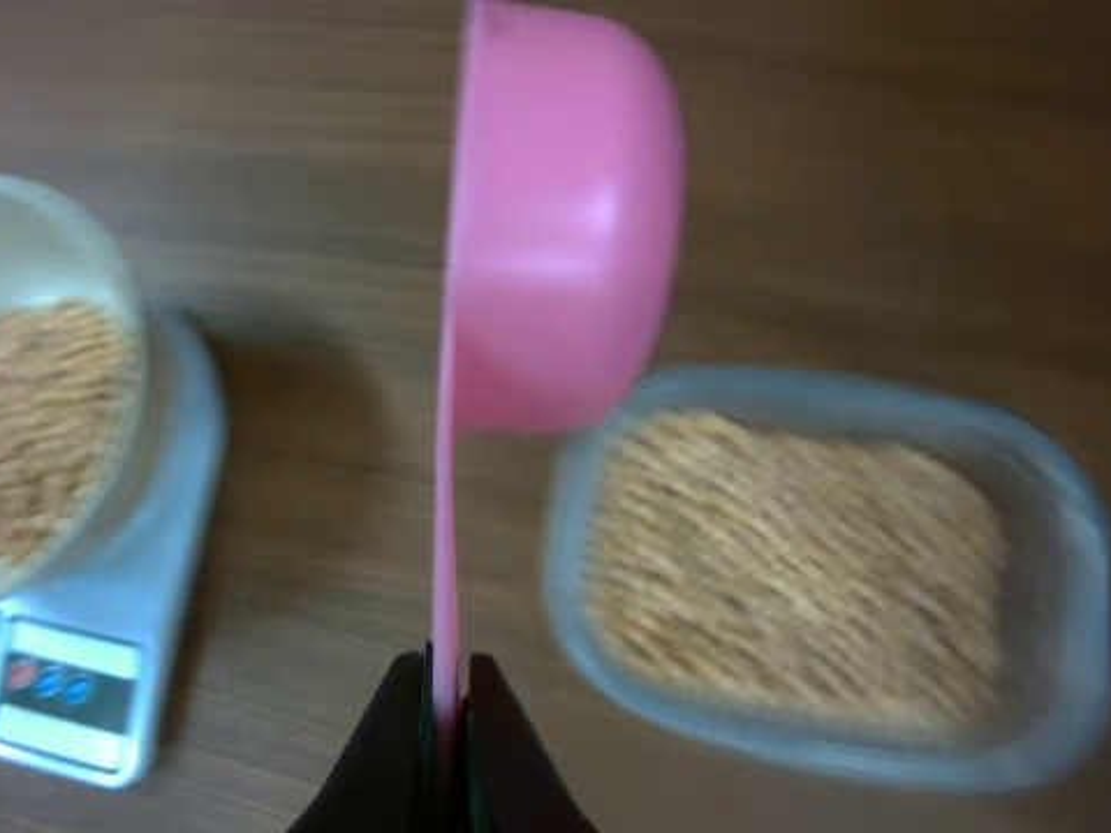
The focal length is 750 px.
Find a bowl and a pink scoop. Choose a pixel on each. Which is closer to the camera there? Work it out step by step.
Bowl: at (1045, 727), depth: about 21.8 cm
Pink scoop: at (572, 177), depth: about 9.7 cm
Depths: 9.7 < 21.8
Answer: pink scoop
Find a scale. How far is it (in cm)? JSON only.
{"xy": [26, 681], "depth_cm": 32.4}
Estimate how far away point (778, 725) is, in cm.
23.3
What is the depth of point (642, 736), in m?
0.297
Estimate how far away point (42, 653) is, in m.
0.324
